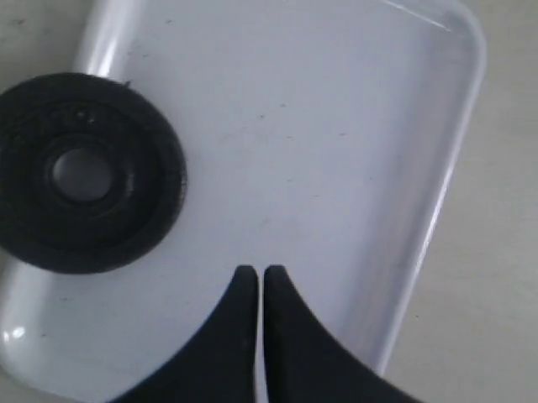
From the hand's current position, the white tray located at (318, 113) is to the right.
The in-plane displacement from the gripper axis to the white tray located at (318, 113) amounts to 1.2 in right and 1.1 in up.
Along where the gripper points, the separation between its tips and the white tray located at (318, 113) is 4.9 in.
